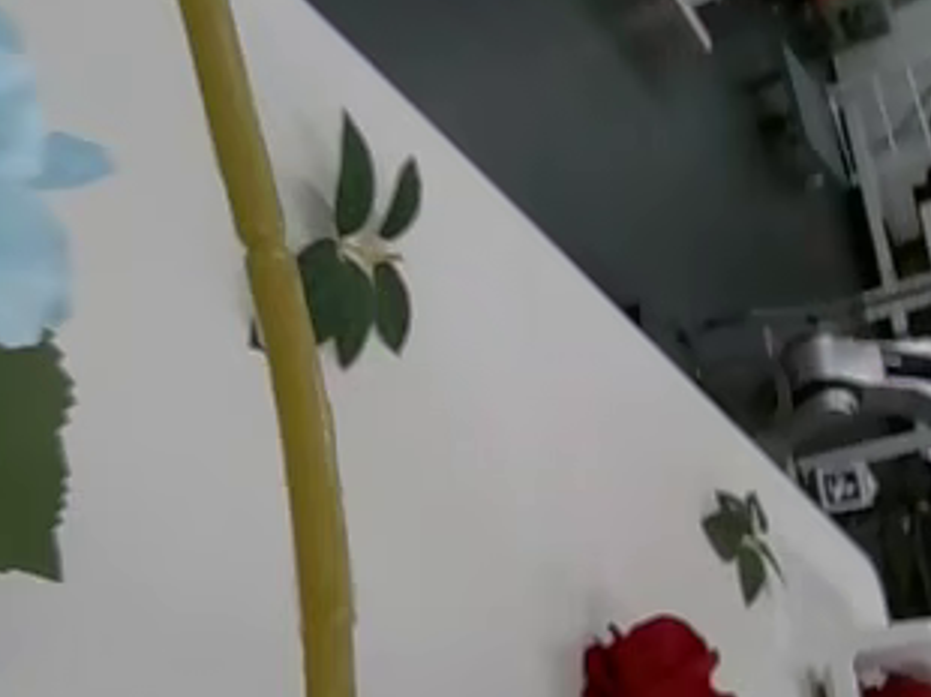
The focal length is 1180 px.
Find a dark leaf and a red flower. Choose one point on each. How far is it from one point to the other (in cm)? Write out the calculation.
Dark leaf: pixel (355, 181), depth ≈ 56.8 cm
Red flower: pixel (659, 683), depth ≈ 63.4 cm
Difference in the image plane ≈ 30.3 cm
Depth difference = 63.4 − 56.8 = 6.6 cm
Straight-line distance = √(difference in the image plane² + depth difference²) = √(30.3² + 6.6²) = 31.0 cm
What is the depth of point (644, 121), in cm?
390.6
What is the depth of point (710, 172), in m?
4.425
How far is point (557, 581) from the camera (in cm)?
67.3
